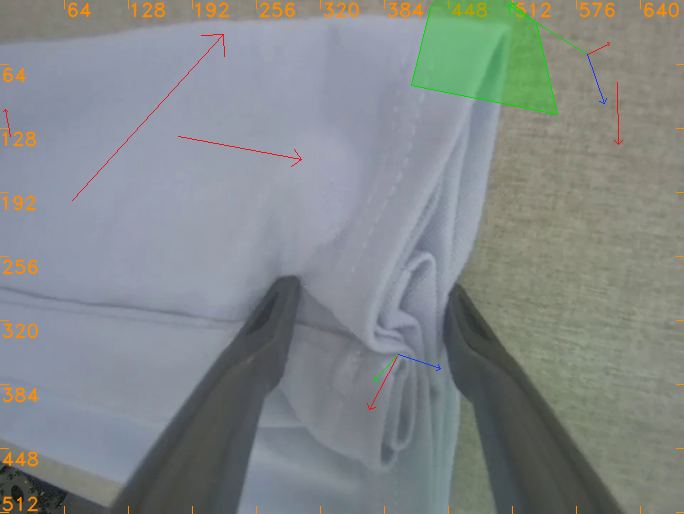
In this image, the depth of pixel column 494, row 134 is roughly 0.084 m.
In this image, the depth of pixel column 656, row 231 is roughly 0.080 m.
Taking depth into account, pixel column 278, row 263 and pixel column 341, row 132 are 0.039 m apart.
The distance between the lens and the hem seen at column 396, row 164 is 0.084 m.
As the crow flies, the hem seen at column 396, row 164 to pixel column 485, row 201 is 0.026 m.
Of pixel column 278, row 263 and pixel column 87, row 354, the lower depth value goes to pixel column 278, row 263.
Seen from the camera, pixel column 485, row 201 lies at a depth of 0.089 m.
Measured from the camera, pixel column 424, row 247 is 0.086 m away.
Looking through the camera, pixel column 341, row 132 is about 0.090 m away.
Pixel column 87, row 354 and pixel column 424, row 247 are 0.120 m apart.
